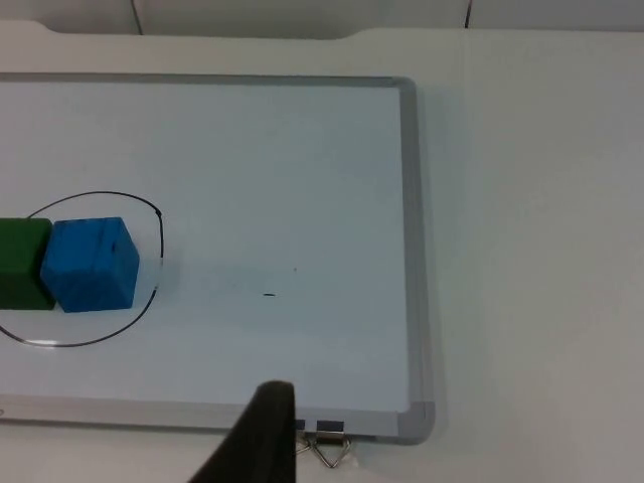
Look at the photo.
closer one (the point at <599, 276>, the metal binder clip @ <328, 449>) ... The metal binder clip @ <328, 449>
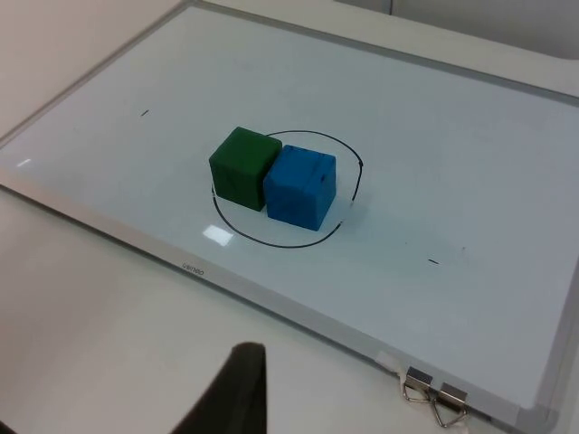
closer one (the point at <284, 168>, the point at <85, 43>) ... The point at <284, 168>
